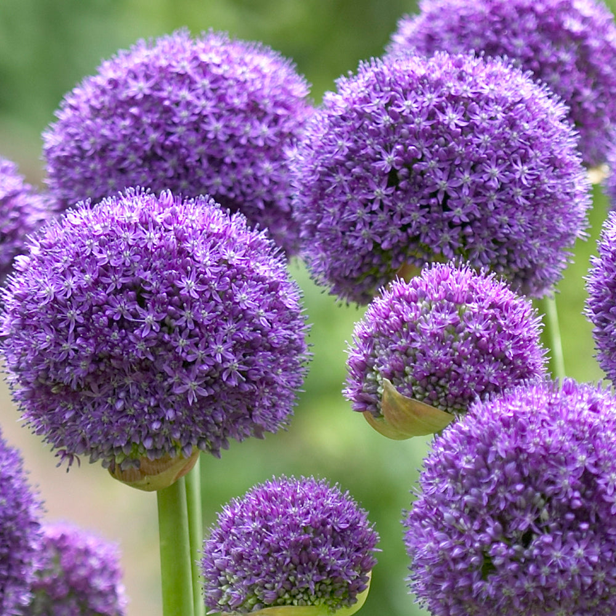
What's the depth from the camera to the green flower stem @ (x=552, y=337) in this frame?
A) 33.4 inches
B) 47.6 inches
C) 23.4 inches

C) 23.4 inches

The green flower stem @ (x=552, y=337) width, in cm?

0.7 centimeters

